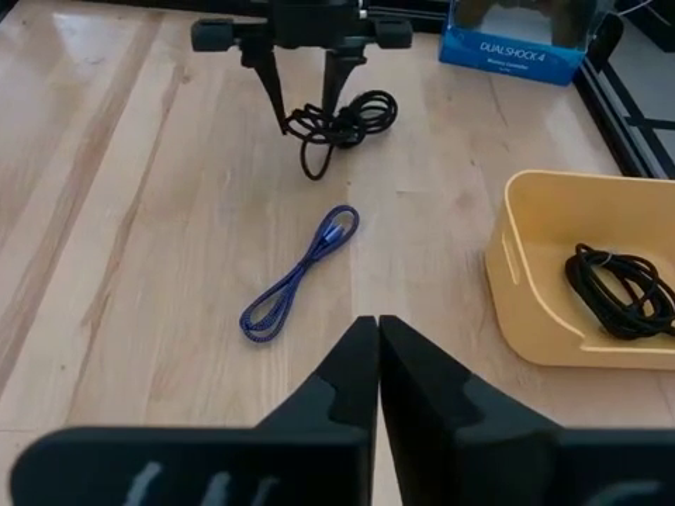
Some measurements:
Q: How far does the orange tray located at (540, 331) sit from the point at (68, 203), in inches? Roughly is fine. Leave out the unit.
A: 15
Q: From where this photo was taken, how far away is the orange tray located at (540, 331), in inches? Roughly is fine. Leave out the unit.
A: 12
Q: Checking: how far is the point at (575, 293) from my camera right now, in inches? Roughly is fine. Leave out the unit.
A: 15
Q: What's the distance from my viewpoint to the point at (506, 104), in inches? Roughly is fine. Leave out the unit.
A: 22
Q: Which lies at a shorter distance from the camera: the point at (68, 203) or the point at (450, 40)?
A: point at (68, 203)
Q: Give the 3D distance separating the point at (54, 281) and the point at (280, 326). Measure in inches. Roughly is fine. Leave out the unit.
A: 7
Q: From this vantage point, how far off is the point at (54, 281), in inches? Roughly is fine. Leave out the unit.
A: 14
